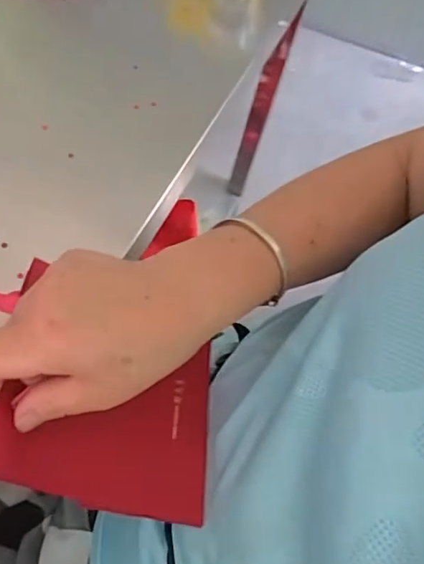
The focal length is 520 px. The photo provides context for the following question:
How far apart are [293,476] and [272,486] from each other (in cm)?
1.6

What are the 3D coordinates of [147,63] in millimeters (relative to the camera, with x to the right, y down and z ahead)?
(-85, -272, 636)

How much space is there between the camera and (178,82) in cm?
65.6

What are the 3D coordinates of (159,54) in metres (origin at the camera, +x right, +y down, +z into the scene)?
(-0.070, -0.282, 0.633)

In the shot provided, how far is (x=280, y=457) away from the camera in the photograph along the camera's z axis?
25.9cm

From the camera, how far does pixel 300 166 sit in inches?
64.48

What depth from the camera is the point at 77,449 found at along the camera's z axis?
296 mm

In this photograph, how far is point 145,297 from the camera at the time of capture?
0.861 feet

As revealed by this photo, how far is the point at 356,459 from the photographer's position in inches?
8.52

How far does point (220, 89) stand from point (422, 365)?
1.758ft

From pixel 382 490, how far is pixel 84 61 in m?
0.57

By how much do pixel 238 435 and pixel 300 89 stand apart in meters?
1.59

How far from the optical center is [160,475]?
1.009ft

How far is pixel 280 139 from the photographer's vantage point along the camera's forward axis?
1.62 m

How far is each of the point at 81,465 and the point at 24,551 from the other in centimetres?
19.9

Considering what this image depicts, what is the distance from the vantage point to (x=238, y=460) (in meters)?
0.29

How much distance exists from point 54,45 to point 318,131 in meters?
1.21

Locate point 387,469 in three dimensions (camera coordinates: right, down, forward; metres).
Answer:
(0.062, 0.068, 0.204)
